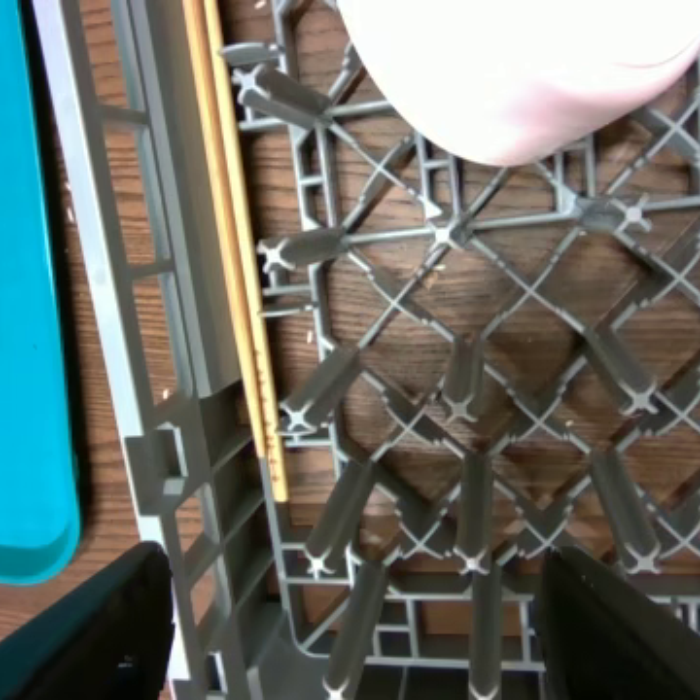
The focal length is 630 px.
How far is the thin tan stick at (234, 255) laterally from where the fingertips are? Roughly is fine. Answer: Left: 0.05 meters.
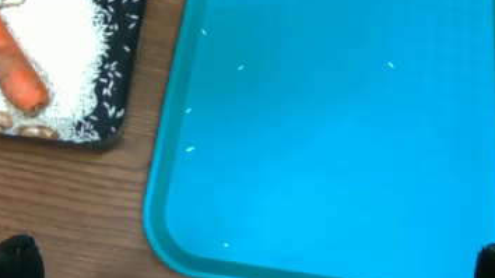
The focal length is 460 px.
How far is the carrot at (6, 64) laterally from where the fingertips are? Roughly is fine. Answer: Left: 0.19 meters.
